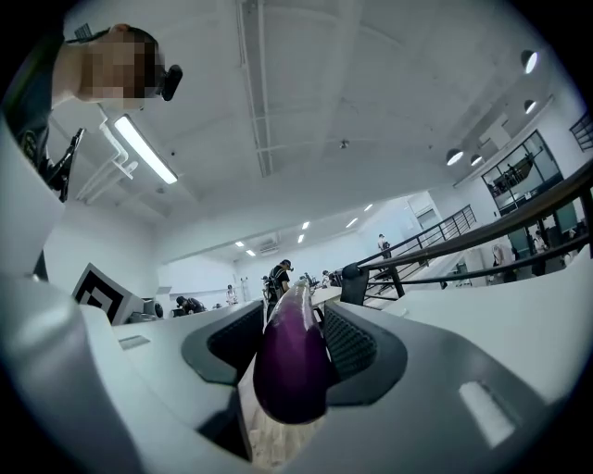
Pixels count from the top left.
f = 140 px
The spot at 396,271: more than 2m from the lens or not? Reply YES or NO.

NO

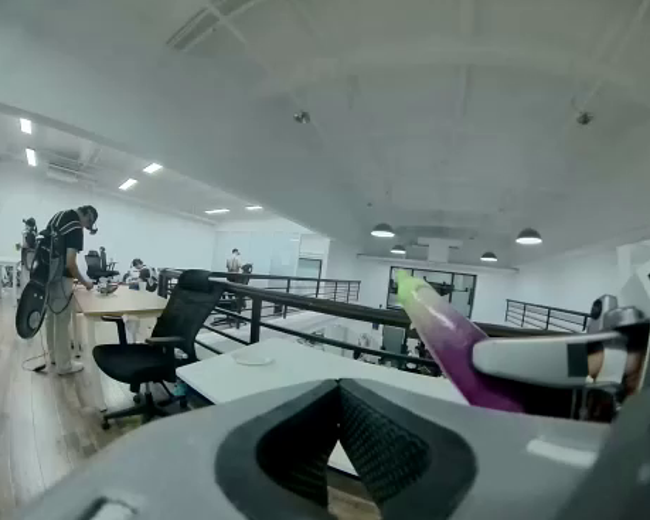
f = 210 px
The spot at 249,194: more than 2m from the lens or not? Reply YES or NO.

YES

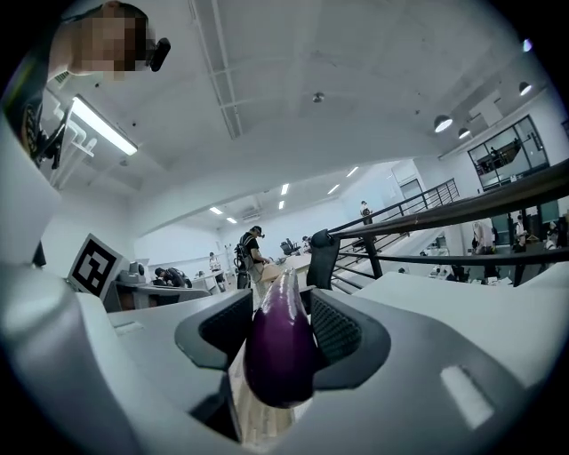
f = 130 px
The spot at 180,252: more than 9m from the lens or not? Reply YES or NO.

NO

